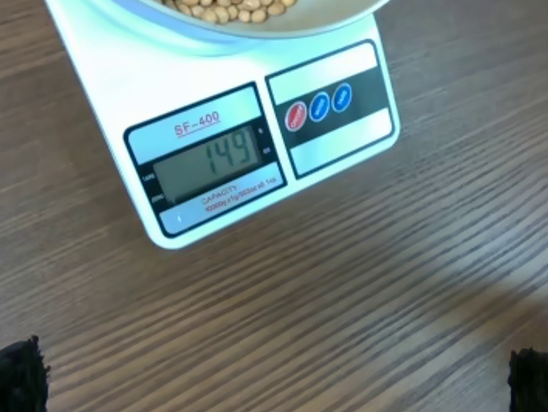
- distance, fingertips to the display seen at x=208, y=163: 15.8cm.
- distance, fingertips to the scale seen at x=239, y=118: 16.6cm.
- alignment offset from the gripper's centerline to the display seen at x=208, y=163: Left 3.9cm and down 2.0cm.
